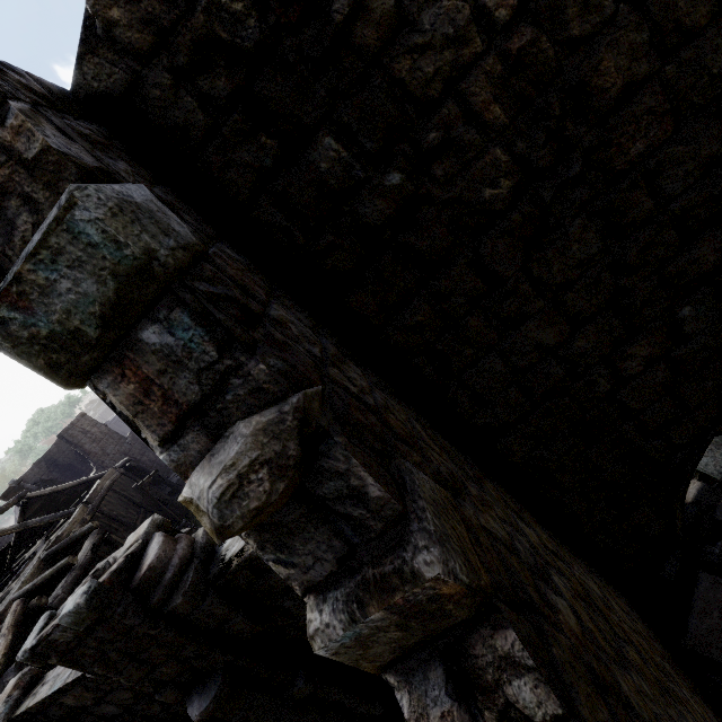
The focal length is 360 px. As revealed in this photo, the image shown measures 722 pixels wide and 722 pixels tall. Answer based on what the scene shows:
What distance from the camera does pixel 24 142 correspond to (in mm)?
1595

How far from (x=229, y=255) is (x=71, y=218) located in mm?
1038

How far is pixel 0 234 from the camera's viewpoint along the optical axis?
1.67 metres

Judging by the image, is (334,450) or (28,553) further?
(28,553)

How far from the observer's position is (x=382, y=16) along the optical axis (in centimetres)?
231

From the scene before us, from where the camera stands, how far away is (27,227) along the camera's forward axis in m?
1.65

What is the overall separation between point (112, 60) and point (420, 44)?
1.97 m

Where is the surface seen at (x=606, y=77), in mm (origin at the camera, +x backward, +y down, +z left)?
(-2592, -2037, -1762)

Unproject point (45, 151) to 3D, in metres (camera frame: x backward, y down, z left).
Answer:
(-1.59, -0.92, 1.39)

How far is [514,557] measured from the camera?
8.03 feet

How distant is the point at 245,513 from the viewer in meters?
1.46

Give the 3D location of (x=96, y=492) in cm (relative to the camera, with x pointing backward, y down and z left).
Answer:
(-2181, 794, 1598)

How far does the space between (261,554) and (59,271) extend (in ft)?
5.14

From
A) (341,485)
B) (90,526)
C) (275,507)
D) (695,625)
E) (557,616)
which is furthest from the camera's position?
(90,526)

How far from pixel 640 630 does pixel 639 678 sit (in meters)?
2.11

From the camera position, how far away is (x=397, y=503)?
1.67 m

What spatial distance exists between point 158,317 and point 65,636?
4828 mm

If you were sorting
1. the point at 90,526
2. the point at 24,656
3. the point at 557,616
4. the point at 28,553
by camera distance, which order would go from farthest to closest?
the point at 28,553 → the point at 90,526 → the point at 24,656 → the point at 557,616

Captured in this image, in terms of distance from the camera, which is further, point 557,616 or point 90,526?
point 90,526

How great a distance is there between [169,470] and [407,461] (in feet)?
133

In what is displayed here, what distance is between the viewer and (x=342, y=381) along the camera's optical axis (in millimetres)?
2324

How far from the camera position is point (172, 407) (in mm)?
1720
